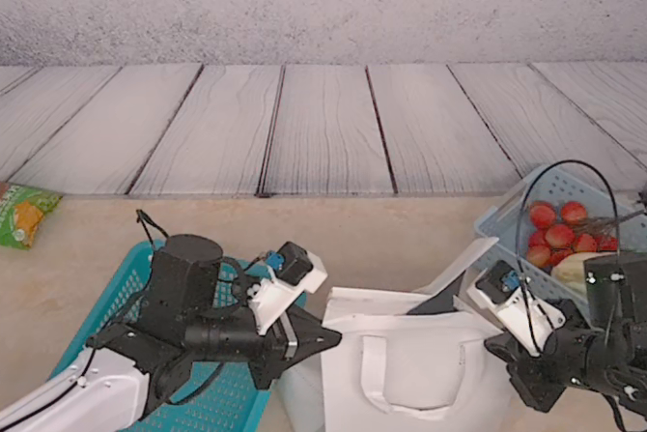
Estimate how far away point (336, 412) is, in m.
0.817
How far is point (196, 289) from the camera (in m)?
0.685
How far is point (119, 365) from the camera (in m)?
0.620
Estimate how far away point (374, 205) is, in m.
1.235
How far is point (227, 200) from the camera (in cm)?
125.4
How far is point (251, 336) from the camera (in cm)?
73.0
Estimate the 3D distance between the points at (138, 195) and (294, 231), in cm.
28.6
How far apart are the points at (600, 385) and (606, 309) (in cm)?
7.3
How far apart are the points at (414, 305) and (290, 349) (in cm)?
15.3
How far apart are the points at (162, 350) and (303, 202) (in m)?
0.626
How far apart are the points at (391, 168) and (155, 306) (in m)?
0.661
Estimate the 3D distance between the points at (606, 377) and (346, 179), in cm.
67.7
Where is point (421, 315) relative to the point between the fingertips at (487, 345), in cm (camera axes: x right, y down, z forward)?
-7.6, -3.5, -1.7
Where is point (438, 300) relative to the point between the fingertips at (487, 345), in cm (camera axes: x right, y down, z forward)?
-6.1, -5.2, -3.3
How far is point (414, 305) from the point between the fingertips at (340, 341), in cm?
8.9
